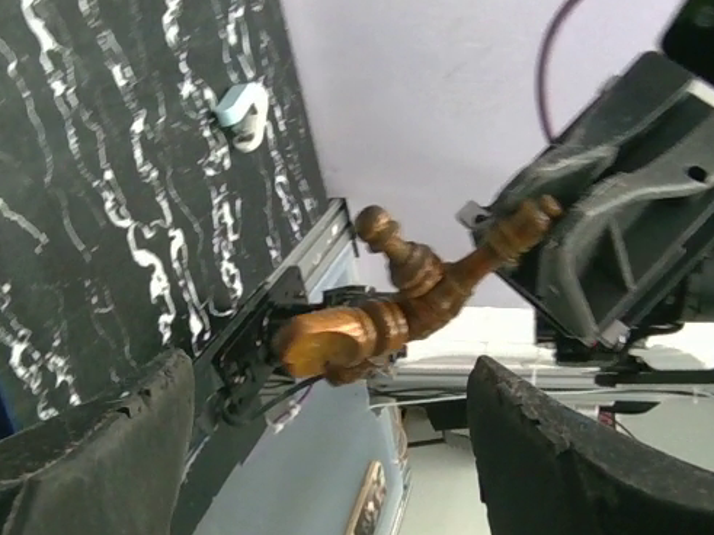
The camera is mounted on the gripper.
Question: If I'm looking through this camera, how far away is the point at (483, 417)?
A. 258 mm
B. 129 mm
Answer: B. 129 mm

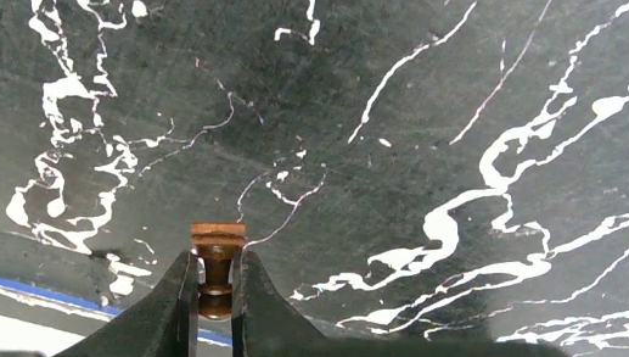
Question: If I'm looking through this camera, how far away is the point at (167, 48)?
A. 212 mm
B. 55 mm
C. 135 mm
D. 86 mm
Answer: C. 135 mm

